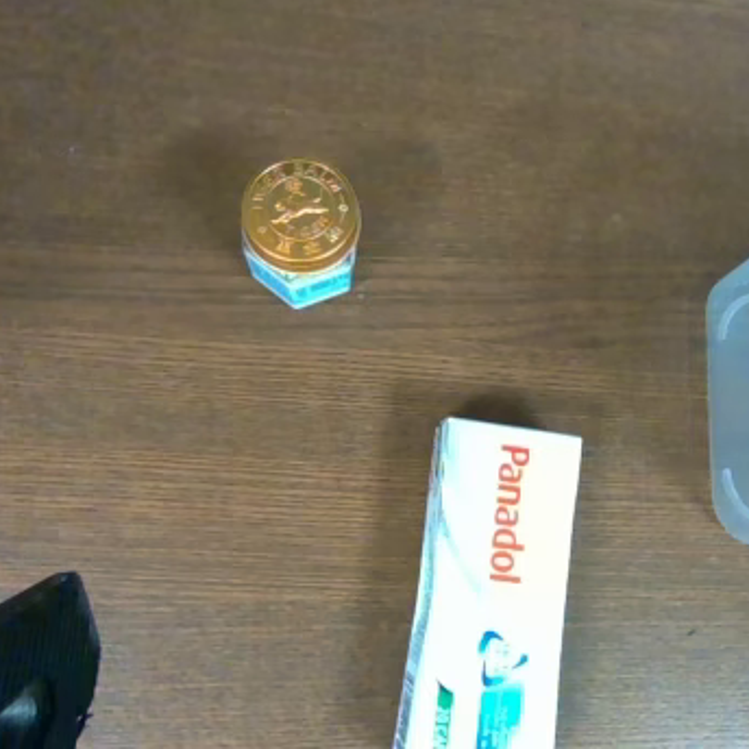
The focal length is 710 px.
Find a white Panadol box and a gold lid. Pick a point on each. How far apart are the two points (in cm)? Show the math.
White Panadol box: pixel (495, 554), depth ≈ 24.1 cm
Gold lid: pixel (299, 225), depth ≈ 23.8 cm
Difference across the image ≈ 13.0 cm
Depth difference = 24.1 − 23.8 = 0.3 cm
Total distance = √(difference across the image² + depth difference²) = √(13.0² + 0.3²) = 13.0 cm
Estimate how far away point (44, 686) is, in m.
0.083
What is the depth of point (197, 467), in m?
0.265
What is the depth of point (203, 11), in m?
0.310
